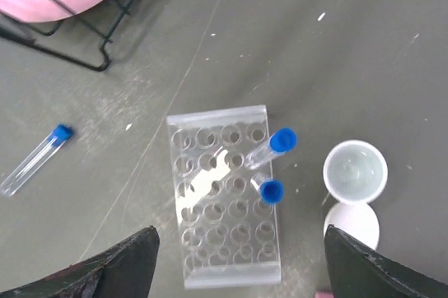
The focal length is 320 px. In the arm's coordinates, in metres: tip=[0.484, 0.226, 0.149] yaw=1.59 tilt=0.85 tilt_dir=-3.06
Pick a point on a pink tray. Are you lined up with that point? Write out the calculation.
Pink tray: at (29, 6)
Where the gripper would land if it went straight down: (251, 215)
Error right in the image ~ -0.165 m
Error up in the image ~ 0.153 m
Image right, in the arm's axes = (cos(yaw), sin(yaw)) = (cos(1.59), sin(1.59)) = (-0.019, 1.000)
Image up, in the arm's axes = (-sin(yaw), cos(yaw)) = (-1.000, -0.019)
Move = error right * image right + error up * image up = -0.165 * (-0.019, 1.000) + 0.153 * (-1.000, -0.019) = (-0.150, -0.168) m
Goal = tip + move = (0.484, 0.226) + (-0.150, -0.168) = (0.334, 0.058) m
Length of the move = sqrt((-0.150)**2 + (-0.168)**2) = 0.225 m
Lined up (within 0.02 m)? 0.225 >= 0.02, so no
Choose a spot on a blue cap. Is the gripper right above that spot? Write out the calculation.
Blue cap: at (272, 190)
Where the gripper would land if it went straight down: (251, 215)
Error right in the image ~ 0.014 m
Error up in the image ~ 0.020 m
Image right, in the arm's axes = (cos(yaw), sin(yaw)) = (cos(1.59), sin(1.59)) = (-0.019, 1.000)
Image up, in the arm's axes = (-sin(yaw), cos(yaw)) = (-1.000, -0.019)
Move = error right * image right + error up * image up = 0.014 * (-0.019, 1.000) + 0.020 * (-1.000, -0.019) = (-0.020, 0.014) m
Goal = tip + move = (0.484, 0.226) + (-0.020, 0.014) = (0.464, 0.240) m
Length of the move = sqrt((-0.020)**2 + 0.014**2) = 0.024 m
Lined up (within 0.02 m)? 0.024 >= 0.02, so no
